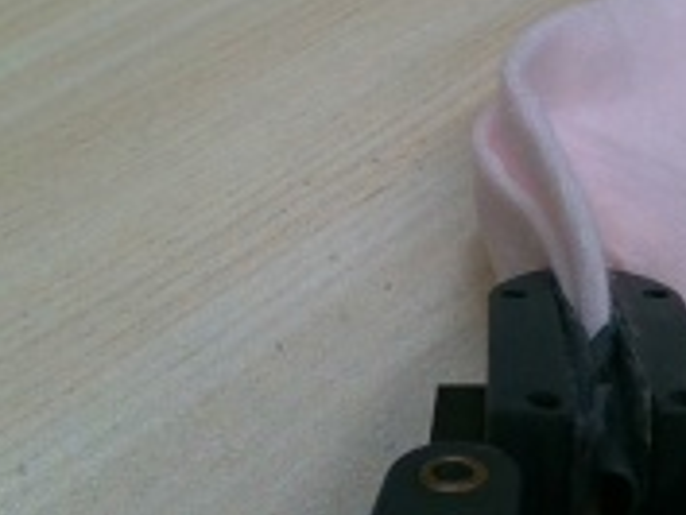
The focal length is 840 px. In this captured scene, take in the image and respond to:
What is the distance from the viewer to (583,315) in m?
0.090

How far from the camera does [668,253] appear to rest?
104mm

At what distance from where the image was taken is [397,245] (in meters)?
0.127

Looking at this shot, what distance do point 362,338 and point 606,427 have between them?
46 mm

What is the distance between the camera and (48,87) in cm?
14.6

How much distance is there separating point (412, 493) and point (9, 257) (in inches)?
3.24

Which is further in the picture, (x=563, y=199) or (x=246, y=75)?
(x=246, y=75)

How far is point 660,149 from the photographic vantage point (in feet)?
0.396

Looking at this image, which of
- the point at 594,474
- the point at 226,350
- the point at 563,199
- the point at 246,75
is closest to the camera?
the point at 594,474

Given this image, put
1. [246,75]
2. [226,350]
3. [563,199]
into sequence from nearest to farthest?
[563,199], [226,350], [246,75]

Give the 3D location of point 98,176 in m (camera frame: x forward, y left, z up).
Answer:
(0.136, 0.035, 0.012)

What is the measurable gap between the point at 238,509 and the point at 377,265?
0.040m

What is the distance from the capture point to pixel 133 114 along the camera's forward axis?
0.143 metres

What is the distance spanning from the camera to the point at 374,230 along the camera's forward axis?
0.128 metres

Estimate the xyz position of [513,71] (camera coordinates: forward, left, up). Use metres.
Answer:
(0.117, -0.024, 0.026)

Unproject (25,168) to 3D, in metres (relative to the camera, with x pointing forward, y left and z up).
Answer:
(0.137, 0.046, 0.013)

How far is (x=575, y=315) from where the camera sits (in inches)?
3.54

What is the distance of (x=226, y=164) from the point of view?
0.448 feet

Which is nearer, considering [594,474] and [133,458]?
[594,474]

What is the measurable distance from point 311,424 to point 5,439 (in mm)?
37

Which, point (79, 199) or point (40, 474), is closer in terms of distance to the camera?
point (40, 474)

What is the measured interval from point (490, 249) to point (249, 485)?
0.046 m

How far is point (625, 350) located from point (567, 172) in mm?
27
